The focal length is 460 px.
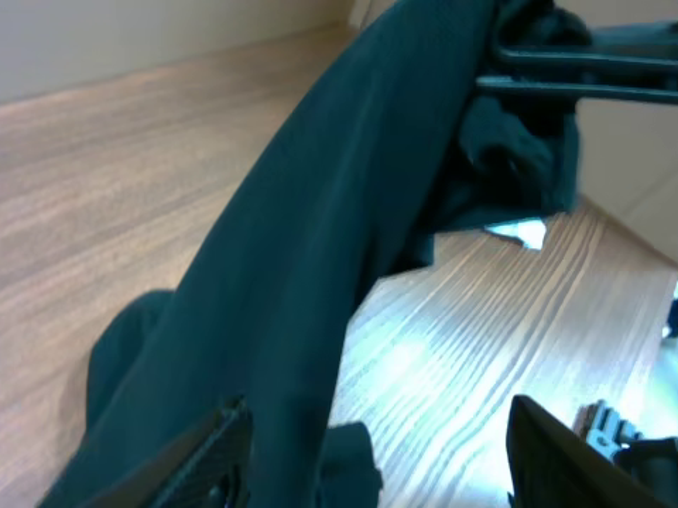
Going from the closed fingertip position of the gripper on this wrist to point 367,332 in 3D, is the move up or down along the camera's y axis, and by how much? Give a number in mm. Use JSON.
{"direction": "down", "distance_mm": 51}

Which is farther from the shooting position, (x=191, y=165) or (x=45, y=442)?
(x=191, y=165)

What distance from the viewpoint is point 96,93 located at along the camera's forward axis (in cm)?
61.6

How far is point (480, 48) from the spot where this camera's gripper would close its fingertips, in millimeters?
89

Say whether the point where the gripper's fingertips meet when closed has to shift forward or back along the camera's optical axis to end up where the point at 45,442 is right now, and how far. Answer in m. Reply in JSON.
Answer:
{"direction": "forward", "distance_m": 0.274}

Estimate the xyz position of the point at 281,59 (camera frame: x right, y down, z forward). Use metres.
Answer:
(-0.094, -0.326, 0.781)

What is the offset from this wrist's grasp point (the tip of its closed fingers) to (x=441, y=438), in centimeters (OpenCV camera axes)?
(9.3, 14.9, 35.0)

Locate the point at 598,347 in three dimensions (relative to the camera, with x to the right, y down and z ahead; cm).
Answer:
(34.0, 12.3, 56.8)

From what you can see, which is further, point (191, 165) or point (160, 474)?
point (191, 165)

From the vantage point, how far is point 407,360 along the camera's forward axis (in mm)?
489

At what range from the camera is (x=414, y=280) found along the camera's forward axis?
56.0 cm

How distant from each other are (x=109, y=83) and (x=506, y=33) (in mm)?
651

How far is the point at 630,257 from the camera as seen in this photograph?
70.7 cm

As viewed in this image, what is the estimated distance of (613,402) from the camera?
52.1 centimetres

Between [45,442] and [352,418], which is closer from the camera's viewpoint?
[45,442]

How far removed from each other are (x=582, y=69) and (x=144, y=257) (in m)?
0.467

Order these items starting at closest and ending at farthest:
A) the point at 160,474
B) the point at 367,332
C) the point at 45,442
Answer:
the point at 160,474 → the point at 45,442 → the point at 367,332

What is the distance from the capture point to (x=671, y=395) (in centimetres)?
154.2

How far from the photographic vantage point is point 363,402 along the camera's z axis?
0.448 meters

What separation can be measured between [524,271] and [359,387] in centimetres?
31.0

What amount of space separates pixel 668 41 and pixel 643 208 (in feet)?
2.547

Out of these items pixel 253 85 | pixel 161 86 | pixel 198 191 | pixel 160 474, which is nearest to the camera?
pixel 160 474

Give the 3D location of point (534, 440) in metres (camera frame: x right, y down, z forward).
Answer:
(0.034, 0.032, 0.075)

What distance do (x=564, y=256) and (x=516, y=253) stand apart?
9.1cm

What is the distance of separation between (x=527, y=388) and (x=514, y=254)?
20.7cm

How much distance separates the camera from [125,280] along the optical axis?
18.39 inches

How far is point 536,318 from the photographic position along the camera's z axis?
574 mm
